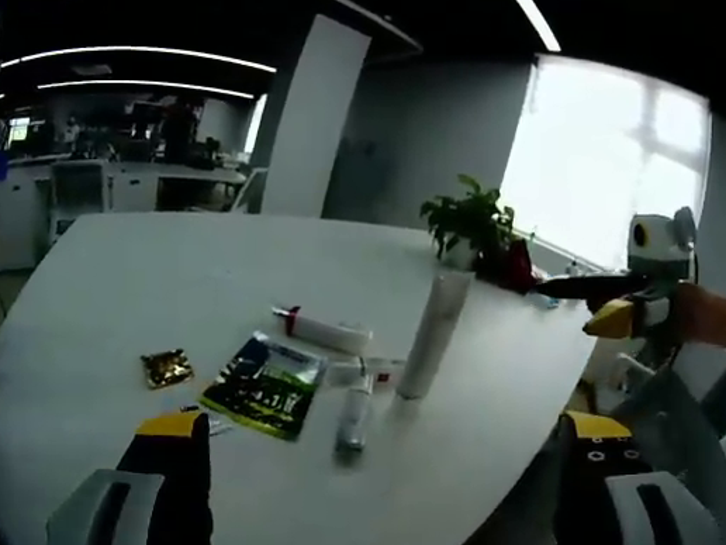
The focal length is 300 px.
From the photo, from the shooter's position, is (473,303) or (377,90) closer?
(473,303)

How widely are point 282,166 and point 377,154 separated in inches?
49.88

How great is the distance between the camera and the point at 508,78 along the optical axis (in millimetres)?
2188

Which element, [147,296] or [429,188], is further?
[429,188]

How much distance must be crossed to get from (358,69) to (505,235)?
274.9 cm

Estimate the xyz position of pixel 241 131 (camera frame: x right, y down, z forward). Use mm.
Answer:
(-2494, -2836, 5195)

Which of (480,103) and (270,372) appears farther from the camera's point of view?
(480,103)

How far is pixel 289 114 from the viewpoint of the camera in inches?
99.97

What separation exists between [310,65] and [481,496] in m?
3.218

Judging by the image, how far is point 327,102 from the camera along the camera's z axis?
2.705 metres

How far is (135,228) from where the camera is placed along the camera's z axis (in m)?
0.685

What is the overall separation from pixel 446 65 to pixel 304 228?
9.524ft

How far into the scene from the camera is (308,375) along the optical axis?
36.5 centimetres

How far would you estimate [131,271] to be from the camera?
0.477 m

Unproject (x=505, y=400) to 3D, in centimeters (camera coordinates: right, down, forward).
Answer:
(21.9, 19.8, 39.3)

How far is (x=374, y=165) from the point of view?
3498 mm

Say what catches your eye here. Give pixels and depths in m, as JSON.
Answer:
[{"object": "green sachet", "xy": [263, 386], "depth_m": 0.322}]

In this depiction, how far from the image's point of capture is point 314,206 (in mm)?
3171
